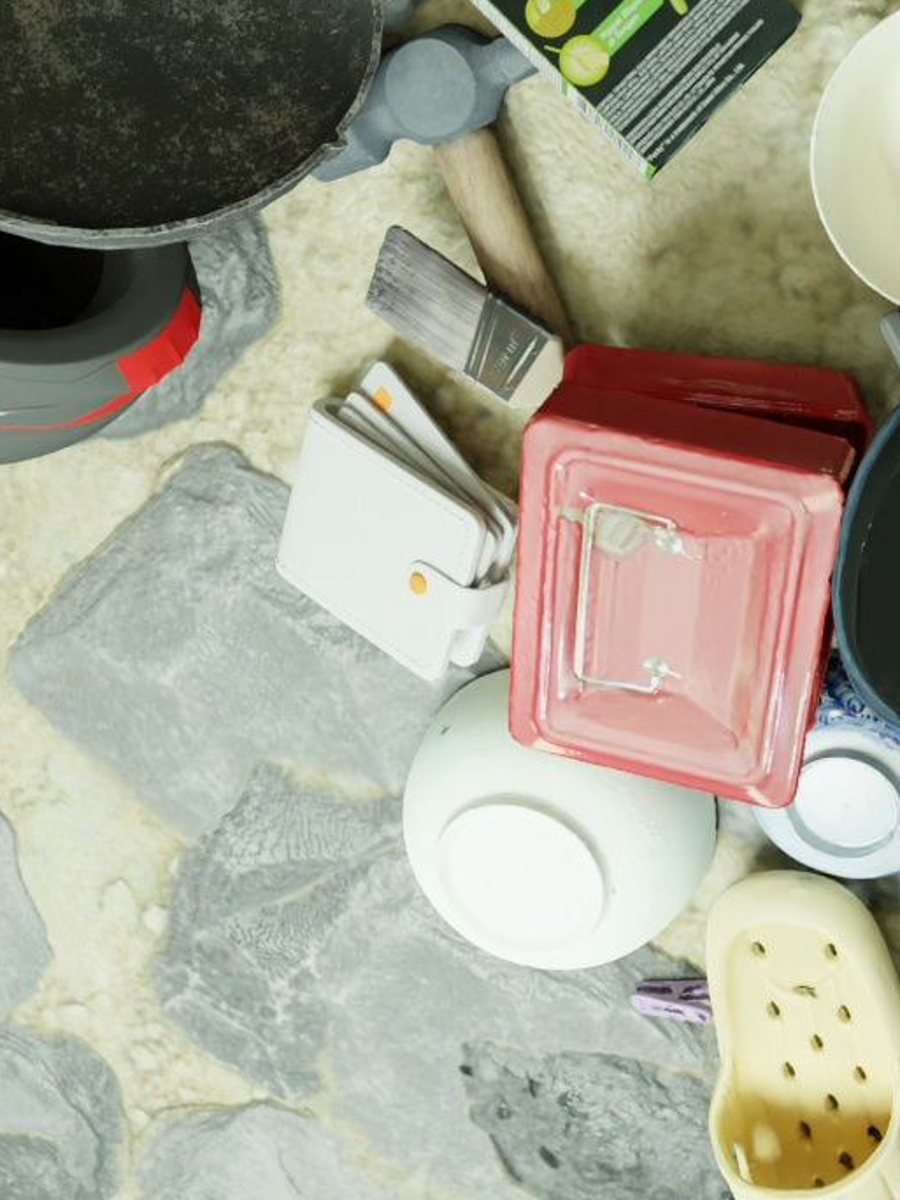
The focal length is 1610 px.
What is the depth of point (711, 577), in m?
0.587
